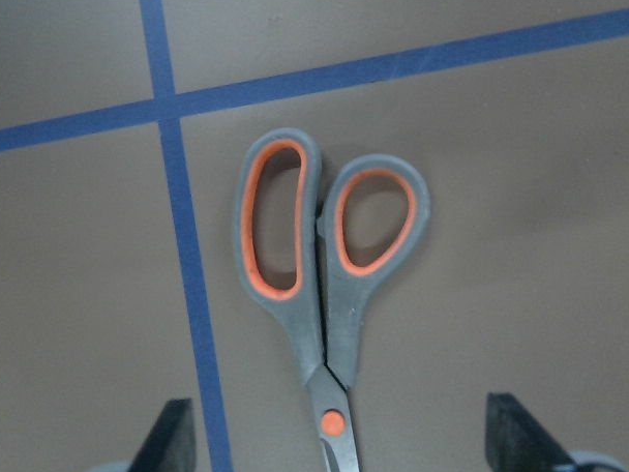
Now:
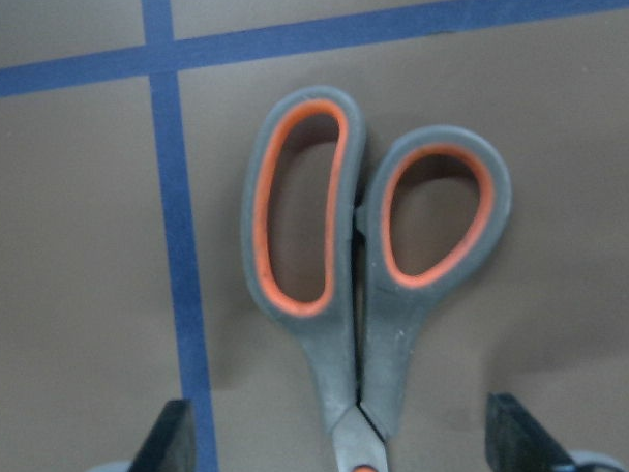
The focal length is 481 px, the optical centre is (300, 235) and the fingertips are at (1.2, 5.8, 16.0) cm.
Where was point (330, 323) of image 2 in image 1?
[301, 305]
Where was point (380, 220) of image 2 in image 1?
[333, 227]
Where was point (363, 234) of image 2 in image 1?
[323, 237]
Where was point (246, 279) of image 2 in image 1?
[238, 275]
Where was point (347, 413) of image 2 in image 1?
[317, 371]
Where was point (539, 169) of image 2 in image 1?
[452, 182]
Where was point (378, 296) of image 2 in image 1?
[335, 283]
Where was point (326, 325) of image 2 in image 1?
[298, 306]
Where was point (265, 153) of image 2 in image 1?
[247, 180]
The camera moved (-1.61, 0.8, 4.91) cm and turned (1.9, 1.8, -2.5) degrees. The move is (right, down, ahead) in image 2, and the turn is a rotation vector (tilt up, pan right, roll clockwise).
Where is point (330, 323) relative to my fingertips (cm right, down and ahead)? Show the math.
Same point in image 1: (301, 305)
Lens distortion: small
Without the rotation = (301, 305) rotated by (-1.9, -1.8, 2.5) degrees = (282, 321)
Parallax in x = 282 - 330 = -48 px
Pixels from centre = 282 - 300 = -18 px
Depth = (focal length × move right - pixels from centre × move ahead) / parallax = (481 × (-1.61) - (-18) × 4.91) / (-48) = (-774.41 - (-88.38)) / (-48) = -686.03 / (-48) = 14.3 cm
Right of the camera = (x - centre x) × depth / focal length = (330 - 300) × 14.3 / 481 = 0.9 cm
Down from the camera = (y - centre y) × depth / focal length = (323 - 235) × 14.3 / 481 = 2.6 cm
From the fingertips = (right, down, depth) - fingertips = (0.9, 2.6, 14.3) - (1.2, 5.8, 16.0) = (-0.3, -3.2, -1.7) cm
Between the fingers? no
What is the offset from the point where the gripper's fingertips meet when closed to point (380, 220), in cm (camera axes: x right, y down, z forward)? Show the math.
Same point in image 1: (333, 227)
Lens distortion: small
Without the rotation = (333, 227) rotated by (-1.9, -1.8, 2.5) degrees = (318, 244)
Parallax in x = 318 - 380 = -62 px
Pixels from centre = 318 - 300 = 18 px
Depth = (focal length × move right - pixels from centre × move ahead) / parallax = (481 × (-1.61) - 18 × 4.91) / (-62) = (-774.41 - 88.38) / (-62) = -862.79 / (-62) = 13.9 cm
Right of the camera = (x - centre x) × depth / focal length = (380 - 300) × 13.9 / 481 = 2.3 cm
Down from the camera = (y - centre y) × depth / focal length = (220 - 235) × 13.9 / 481 = -0.4 cm
From the fingertips = (right, down, depth) - fingertips = (2.3, -0.4, 13.9) - (1.2, 5.8, 16.0) = (1.1, -6.2, -2.1) cm
Between the fingers? no
